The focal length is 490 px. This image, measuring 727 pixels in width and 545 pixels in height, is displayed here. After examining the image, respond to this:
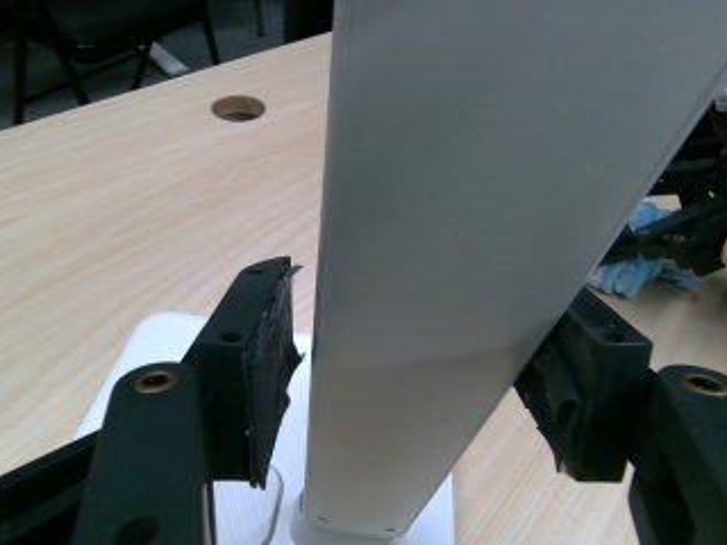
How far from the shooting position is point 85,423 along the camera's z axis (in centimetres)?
23.5

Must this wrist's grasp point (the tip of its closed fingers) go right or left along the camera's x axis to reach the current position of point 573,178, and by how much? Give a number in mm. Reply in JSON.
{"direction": "right", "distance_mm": 17}

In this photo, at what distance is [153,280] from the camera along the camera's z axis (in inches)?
11.88

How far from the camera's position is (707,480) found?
5.5cm

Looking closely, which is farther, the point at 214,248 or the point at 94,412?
the point at 214,248

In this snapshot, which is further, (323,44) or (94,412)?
(323,44)

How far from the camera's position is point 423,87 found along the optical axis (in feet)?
0.17

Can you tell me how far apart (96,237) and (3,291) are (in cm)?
6.2

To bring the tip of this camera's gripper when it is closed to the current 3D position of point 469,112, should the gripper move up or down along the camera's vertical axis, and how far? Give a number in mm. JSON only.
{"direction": "up", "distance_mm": 25}

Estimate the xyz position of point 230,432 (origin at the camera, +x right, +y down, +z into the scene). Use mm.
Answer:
(-21, 25, 76)

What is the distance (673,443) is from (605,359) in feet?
0.04

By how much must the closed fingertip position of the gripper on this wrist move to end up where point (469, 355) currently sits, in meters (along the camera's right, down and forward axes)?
(0.010, 0.007, -0.027)

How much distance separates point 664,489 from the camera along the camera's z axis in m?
0.07

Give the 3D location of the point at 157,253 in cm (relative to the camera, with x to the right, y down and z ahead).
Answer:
(-13.3, -1.3, 31.8)

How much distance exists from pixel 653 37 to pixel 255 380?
0.07 m

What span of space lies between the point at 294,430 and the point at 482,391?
161 millimetres

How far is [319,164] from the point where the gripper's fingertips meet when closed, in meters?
0.31

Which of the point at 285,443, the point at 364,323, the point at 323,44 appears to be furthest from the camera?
the point at 323,44

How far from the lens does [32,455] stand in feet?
0.73

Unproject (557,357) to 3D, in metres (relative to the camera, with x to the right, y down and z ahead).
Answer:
(0.033, 0.014, 0.084)

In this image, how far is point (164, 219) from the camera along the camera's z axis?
34.1 centimetres

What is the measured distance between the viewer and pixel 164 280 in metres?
0.30

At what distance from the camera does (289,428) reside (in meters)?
0.24

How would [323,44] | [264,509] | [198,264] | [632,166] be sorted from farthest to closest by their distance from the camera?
1. [323,44]
2. [198,264]
3. [264,509]
4. [632,166]

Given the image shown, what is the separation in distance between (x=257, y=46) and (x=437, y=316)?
2.08m

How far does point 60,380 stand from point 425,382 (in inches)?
9.12

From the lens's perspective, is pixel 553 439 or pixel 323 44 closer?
pixel 553 439
